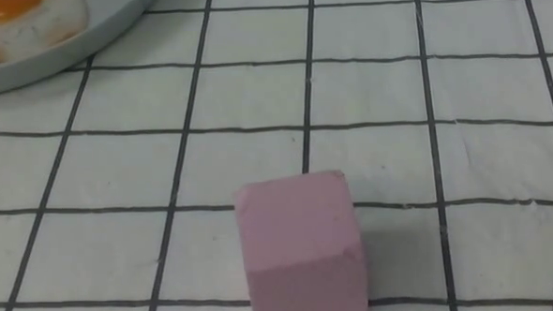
Which is the closer of the two, the surface at (x=455, y=79) or the surface at (x=107, y=273)?
the surface at (x=107, y=273)

So is the surface at (x=11, y=309) further from the camera than 710mm, would you say? Write 1 for yes and 0 for no.
0

Now determine: the surface at (x=538, y=31) or the surface at (x=6, y=240), which is farther from the camera?
the surface at (x=538, y=31)

distance from the surface at (x=455, y=79) to the surface at (x=107, y=273)?
approximately 156mm

Could you tell me how far apart the surface at (x=11, y=309) and the surface at (x=538, y=31) really are?
approximately 235mm

distance camera the surface at (x=171, y=121)
approximately 340mm

What's the depth to the surface at (x=273, y=44)?
approximately 367mm

